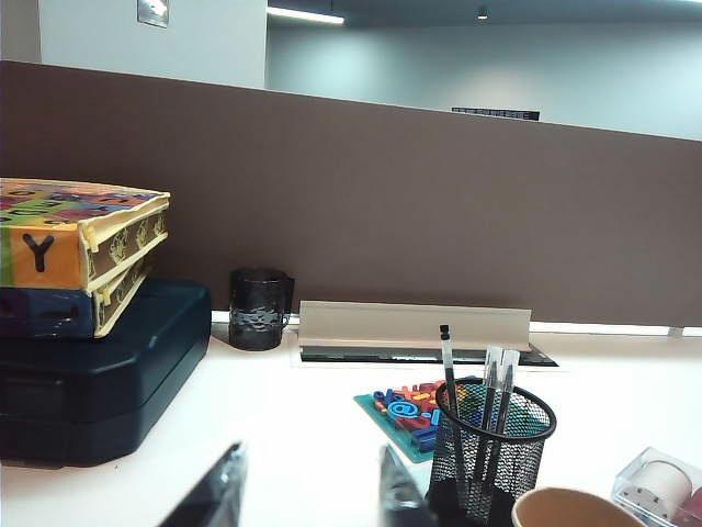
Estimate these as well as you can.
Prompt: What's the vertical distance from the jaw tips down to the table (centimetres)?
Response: The tips are 22.2 centimetres up.

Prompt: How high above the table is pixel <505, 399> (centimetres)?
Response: Its height is 9.2 centimetres.

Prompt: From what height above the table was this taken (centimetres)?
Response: The camera is at 28.2 centimetres.

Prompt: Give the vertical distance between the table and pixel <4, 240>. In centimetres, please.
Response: It's 18.3 centimetres up.

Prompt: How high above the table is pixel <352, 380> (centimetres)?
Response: It's 0.0 centimetres up.

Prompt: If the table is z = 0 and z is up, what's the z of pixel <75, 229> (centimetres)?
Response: Its height is 19.6 centimetres.

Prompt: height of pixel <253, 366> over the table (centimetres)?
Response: It's 0.0 centimetres up.

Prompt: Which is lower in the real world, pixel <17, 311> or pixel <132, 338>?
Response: Pixel <132, 338> is lower.

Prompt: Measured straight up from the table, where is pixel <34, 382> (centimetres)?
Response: Its height is 7.8 centimetres.

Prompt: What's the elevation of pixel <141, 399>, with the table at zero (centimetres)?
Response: Its height is 5.0 centimetres.

